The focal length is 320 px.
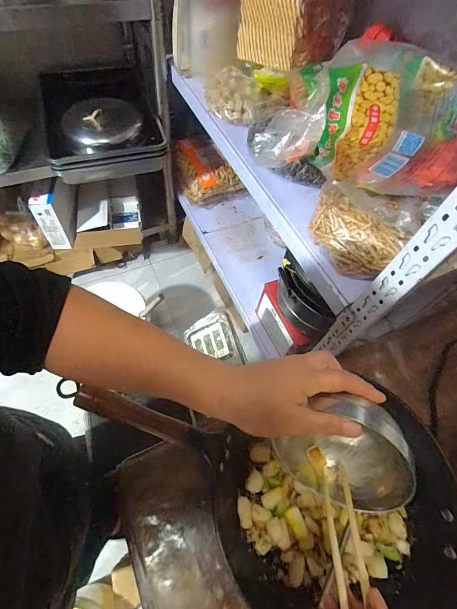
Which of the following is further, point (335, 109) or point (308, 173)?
point (308, 173)

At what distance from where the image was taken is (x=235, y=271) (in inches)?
53.00

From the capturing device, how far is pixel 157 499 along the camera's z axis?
56.3 cm

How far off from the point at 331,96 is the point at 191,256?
1.359 meters

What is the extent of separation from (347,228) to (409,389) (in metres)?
0.379

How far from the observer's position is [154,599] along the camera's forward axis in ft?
1.644

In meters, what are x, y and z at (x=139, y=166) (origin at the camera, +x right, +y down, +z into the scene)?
(-0.310, -0.484, 1.070)

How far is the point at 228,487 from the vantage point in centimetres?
57.0

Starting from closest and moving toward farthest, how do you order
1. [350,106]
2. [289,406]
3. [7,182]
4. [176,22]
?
1. [289,406]
2. [350,106]
3. [176,22]
4. [7,182]

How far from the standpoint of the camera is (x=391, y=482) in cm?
34.7

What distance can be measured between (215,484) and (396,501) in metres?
0.326

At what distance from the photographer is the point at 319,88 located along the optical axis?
18.41 inches

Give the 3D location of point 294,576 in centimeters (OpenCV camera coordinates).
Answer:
(8.5, 35.5, 44.6)

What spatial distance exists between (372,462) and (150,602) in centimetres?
40.3

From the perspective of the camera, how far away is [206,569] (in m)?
0.518

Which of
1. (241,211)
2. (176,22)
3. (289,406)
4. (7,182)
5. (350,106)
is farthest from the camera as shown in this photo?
(241,211)

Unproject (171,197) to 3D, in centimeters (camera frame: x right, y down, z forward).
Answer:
(-28.1, -53.1, 153.0)

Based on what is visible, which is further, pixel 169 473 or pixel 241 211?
pixel 241 211

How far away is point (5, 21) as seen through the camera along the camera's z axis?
743 millimetres

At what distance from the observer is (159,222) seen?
1.641 meters

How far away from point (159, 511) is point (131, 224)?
4.291ft

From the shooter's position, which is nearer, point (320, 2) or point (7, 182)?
point (320, 2)

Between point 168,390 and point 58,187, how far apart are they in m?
1.604
